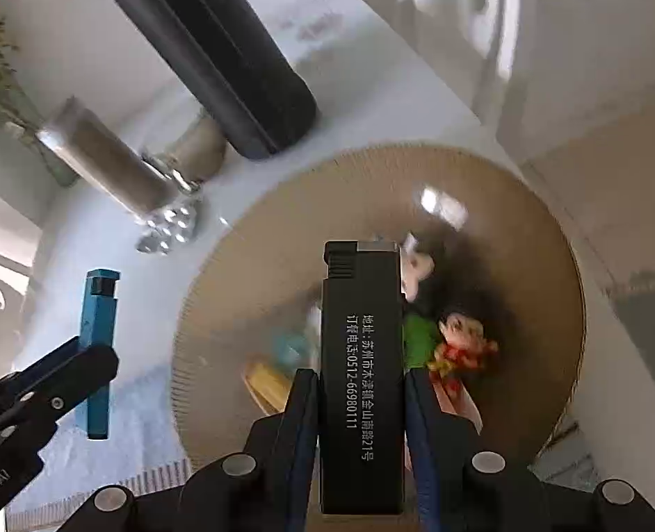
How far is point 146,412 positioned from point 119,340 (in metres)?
0.114

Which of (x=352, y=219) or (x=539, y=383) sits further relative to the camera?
(x=352, y=219)

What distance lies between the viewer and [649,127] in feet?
3.485

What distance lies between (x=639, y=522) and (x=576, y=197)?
124.6 centimetres

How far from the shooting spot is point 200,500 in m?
0.067

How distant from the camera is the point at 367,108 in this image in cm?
45.8

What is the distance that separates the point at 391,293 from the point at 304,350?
174 millimetres

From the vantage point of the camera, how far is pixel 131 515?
0.216 feet

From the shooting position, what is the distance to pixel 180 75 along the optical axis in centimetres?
39.2

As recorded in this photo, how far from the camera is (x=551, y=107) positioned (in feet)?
3.273

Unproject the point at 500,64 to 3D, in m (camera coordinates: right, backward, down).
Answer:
(0.201, -0.437, -0.240)

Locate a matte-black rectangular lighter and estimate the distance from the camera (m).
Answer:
(359,376), 0.116 m

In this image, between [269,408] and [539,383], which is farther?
[269,408]

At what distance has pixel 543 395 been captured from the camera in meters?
0.189

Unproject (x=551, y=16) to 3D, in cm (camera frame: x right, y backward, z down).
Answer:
(52.0, -79.3, -60.2)

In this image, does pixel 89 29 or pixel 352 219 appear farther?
pixel 89 29

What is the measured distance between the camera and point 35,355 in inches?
21.35

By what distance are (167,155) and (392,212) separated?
28.5cm
